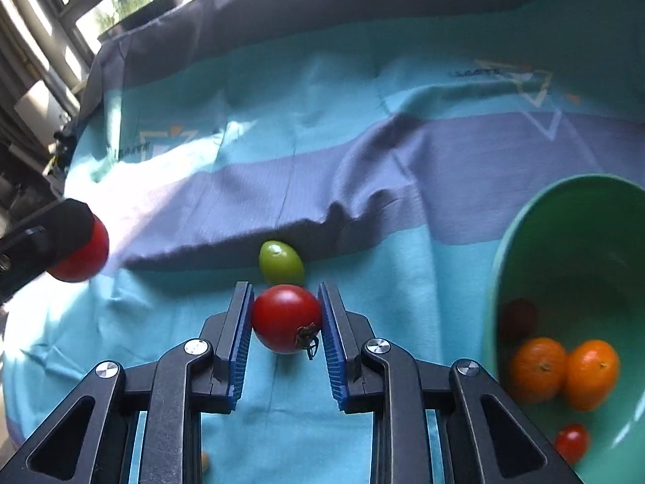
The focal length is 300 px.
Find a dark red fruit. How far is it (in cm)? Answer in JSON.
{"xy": [519, 319], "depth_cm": 14.6}
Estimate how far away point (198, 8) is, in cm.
45.4
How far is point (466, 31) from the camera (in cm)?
36.2
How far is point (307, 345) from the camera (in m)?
0.103
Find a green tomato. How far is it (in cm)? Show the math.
Position in the image: (280, 263)
Edges: (258, 262), (302, 263)
Span in the image = √((302 - 258)² + (263 - 262)²) = 44 px
Physical span ≈ 3.6 cm
Distance = focal length × physical span / span in the image = 300 × 3.6 / 44 = 24.5 cm
